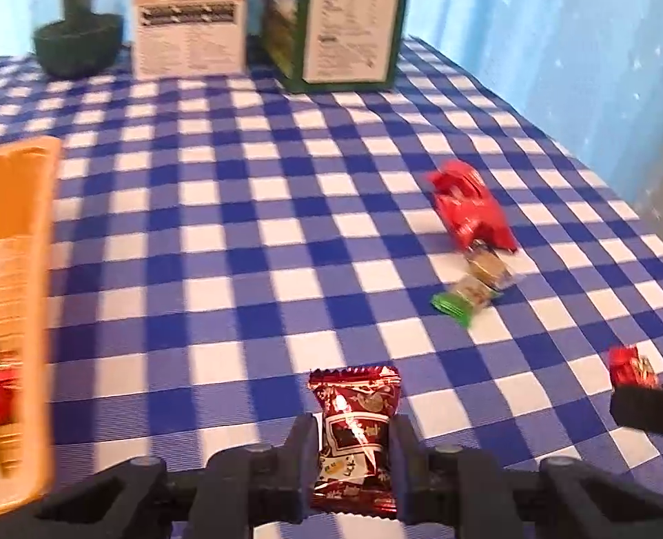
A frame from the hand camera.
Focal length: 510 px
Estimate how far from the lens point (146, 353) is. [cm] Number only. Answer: 27.7
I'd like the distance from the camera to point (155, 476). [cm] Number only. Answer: 8.6
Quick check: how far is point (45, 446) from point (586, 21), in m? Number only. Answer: 0.978
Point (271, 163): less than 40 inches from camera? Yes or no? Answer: Yes
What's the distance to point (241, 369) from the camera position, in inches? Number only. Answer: 10.9
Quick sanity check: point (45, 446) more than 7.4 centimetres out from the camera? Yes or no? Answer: Yes
